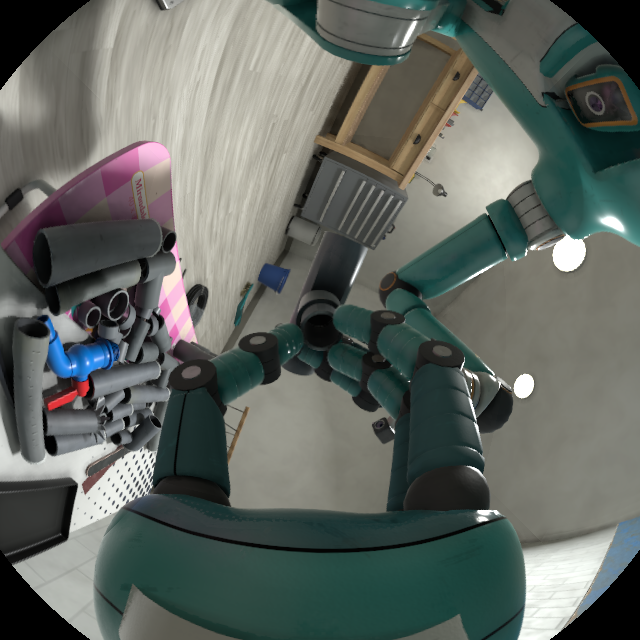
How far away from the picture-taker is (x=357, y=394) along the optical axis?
145 millimetres

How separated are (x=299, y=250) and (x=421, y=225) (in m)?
1.63

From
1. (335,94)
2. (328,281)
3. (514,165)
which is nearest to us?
(328,281)

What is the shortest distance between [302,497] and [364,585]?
82.68 inches

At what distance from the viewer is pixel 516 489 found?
105.0 centimetres

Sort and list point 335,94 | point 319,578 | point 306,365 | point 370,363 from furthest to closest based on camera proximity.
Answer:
point 335,94, point 306,365, point 370,363, point 319,578

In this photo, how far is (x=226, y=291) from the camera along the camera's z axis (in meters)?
1.46

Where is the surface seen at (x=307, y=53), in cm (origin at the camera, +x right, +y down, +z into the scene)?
(-5.4, -115.0, 55.1)

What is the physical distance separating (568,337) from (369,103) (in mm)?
2701

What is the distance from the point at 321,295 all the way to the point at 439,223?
2.85 metres

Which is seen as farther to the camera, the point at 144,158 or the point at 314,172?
the point at 314,172

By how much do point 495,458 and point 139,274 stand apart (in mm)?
2453

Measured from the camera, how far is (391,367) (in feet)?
0.35

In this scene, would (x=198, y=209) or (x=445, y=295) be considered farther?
(x=445, y=295)

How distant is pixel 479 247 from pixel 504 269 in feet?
9.11

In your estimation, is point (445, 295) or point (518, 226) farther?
point (445, 295)

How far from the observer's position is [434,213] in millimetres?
2301

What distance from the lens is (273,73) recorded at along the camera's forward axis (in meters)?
0.51

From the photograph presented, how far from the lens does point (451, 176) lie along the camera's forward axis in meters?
1.93

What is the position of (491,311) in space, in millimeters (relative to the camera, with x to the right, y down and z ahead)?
(1993, -99, 2259)

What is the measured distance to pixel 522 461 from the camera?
115.1 cm

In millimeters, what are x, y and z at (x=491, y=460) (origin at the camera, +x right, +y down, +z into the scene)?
(1516, 1242, 1450)

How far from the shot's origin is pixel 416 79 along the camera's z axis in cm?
126.5
